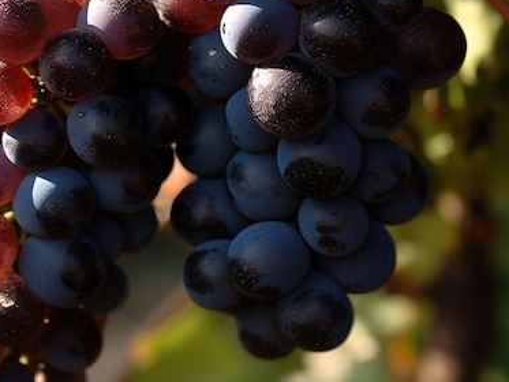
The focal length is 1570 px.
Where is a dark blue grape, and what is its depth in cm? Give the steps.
Position in the image: (291, 97)
Edge pixels: (247, 86), (335, 107)
Size in pixels = √((335 - 247)² + (107 - 86)²) = 90 px
Real size ≈ 1.7 cm
Depth = focal length × real size / size in pixels = 1570 × 1.7 / 90 = 29.7 cm
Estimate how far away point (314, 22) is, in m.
0.303
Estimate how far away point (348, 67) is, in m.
0.303
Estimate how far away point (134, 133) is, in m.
0.310
